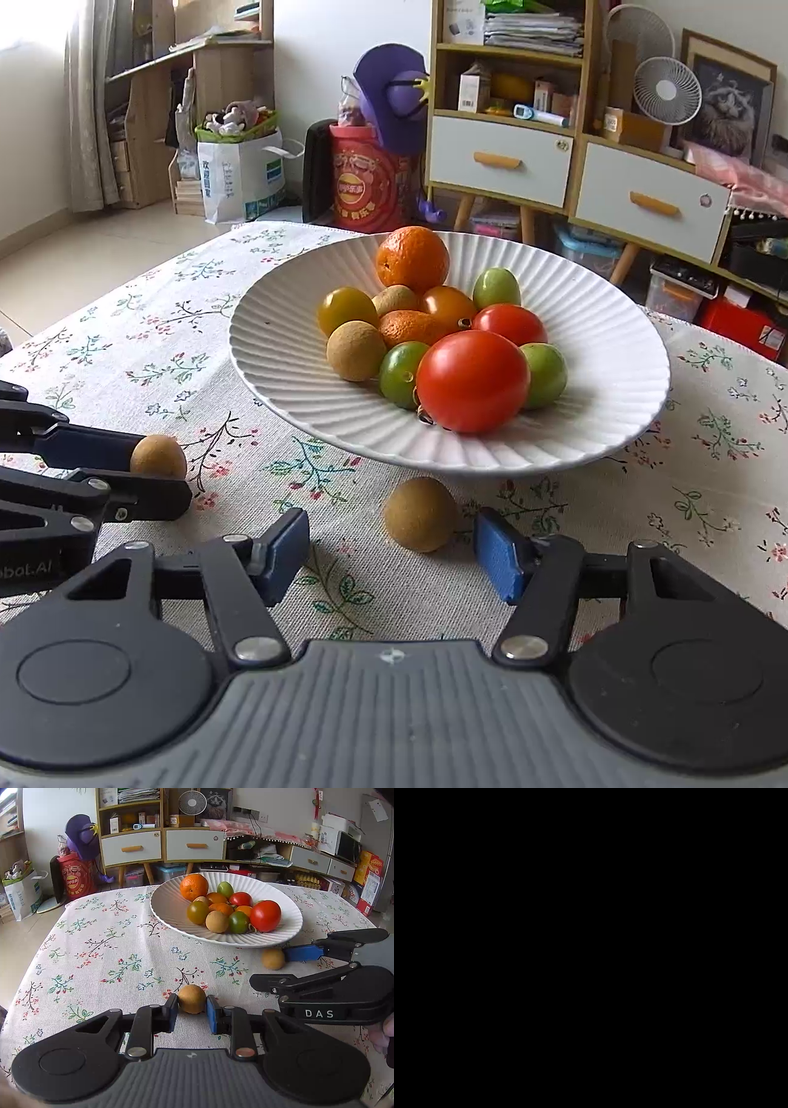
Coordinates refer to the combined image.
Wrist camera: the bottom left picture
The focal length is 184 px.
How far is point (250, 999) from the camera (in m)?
0.171
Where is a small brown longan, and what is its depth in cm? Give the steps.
Position in the image: (191, 1002)
Opposite edges: (191, 984), (191, 1014)
Size in pixels = 1014 − 984 = 30 px
True size ≈ 2.5 cm
Distance from the camera = focal length × true size / size in pixels = 184 × 2.5 / 30 = 15.3 cm
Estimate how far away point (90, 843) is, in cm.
86.6
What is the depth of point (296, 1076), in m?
0.042
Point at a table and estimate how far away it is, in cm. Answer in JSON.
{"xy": [98, 945], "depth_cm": 22.5}
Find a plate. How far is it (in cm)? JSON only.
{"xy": [167, 909], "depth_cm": 23.3}
